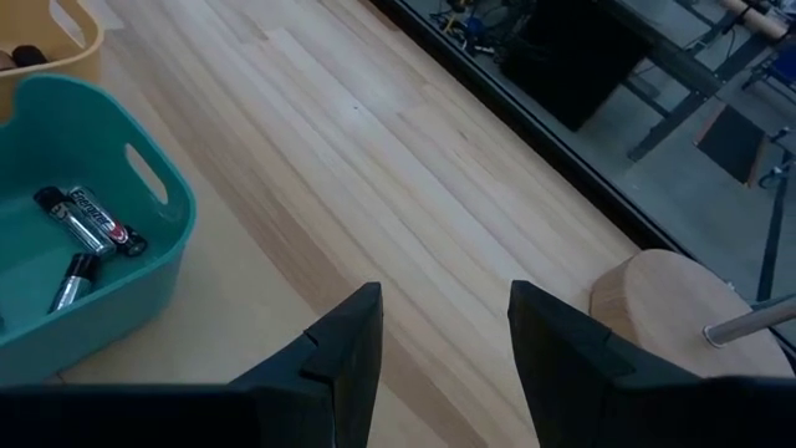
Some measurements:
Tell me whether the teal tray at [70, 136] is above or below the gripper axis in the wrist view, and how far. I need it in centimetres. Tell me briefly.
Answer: Moving 3.0 cm up aligns it.
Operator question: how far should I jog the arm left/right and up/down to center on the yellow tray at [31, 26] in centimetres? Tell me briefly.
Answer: Approximately 20.9 cm left and 7.9 cm up.
